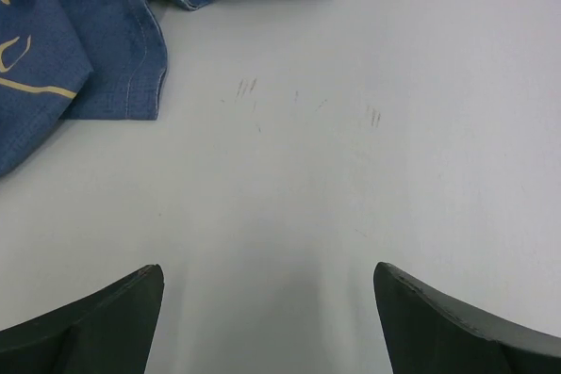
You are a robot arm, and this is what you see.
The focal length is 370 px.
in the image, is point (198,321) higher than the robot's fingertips no
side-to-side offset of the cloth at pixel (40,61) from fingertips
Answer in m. left 0.152 m
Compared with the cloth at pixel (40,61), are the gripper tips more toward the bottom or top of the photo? bottom
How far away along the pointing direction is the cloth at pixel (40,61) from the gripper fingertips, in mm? 157 mm
